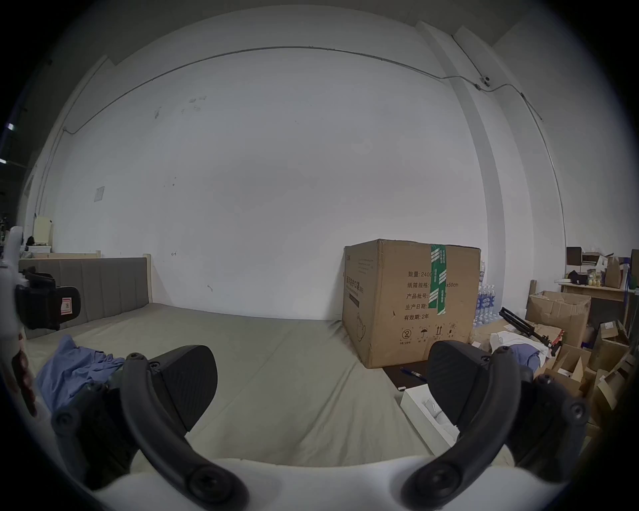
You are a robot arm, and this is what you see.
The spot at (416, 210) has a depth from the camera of 1.3 m.
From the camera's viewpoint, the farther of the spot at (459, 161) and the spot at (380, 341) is the spot at (459, 161).
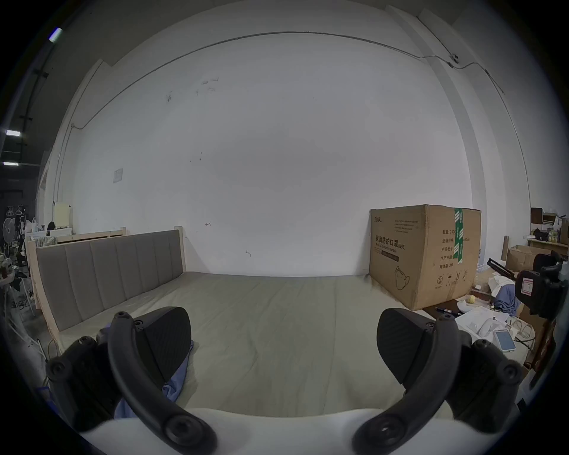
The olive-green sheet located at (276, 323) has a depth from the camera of 0.6 m.
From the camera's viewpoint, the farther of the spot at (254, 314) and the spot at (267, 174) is the spot at (267, 174).
